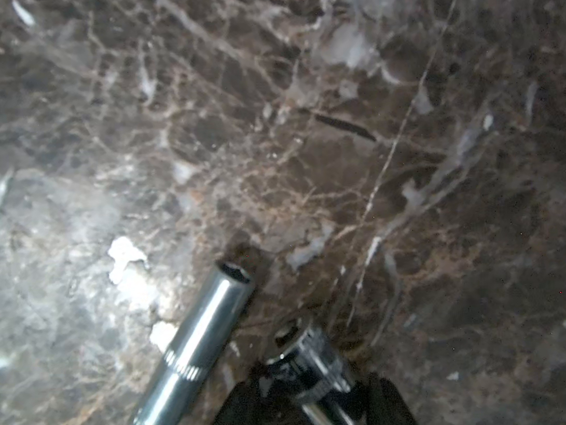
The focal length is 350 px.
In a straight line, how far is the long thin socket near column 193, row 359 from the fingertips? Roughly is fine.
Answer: approx. 3 cm
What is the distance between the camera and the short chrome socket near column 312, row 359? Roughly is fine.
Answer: approx. 9 cm
